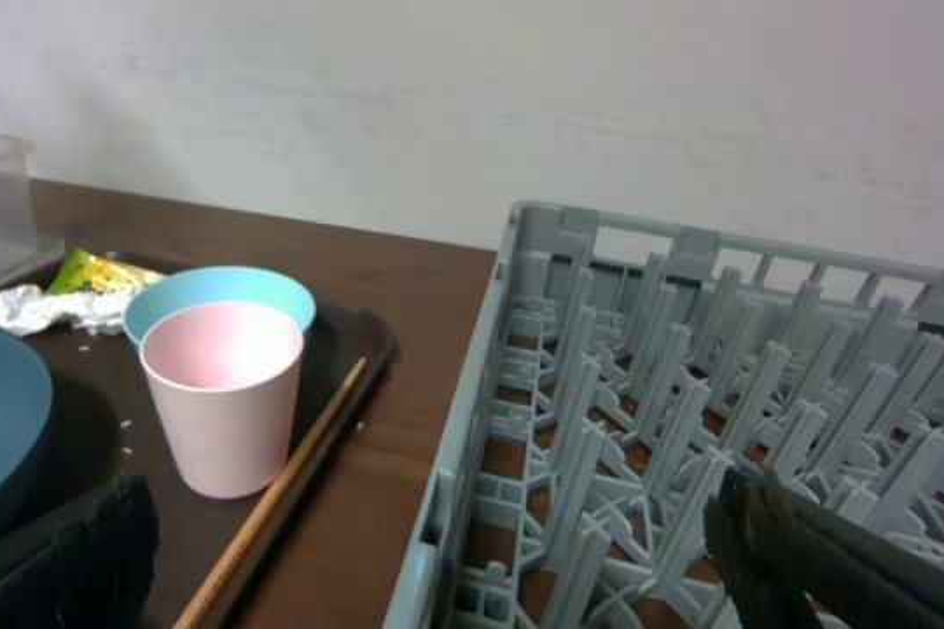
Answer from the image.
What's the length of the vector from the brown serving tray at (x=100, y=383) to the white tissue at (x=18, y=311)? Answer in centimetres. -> 9.7 cm
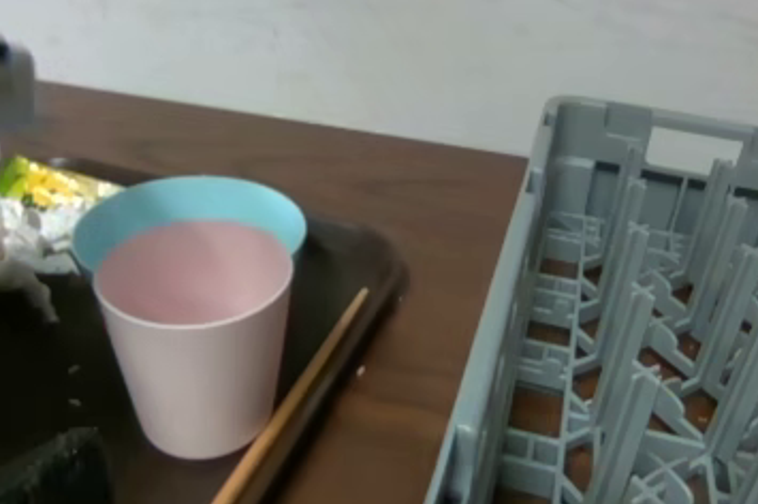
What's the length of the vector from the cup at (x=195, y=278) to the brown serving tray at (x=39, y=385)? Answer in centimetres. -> 9.6 cm
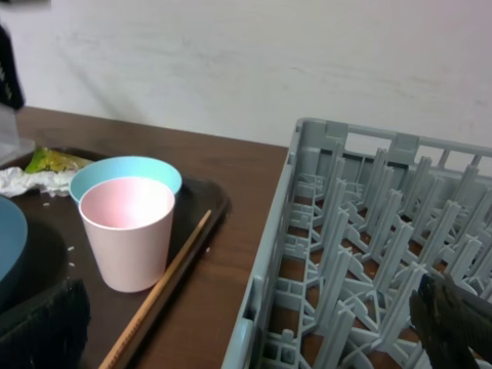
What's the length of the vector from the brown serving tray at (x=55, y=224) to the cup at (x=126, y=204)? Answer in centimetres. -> 11.9 cm
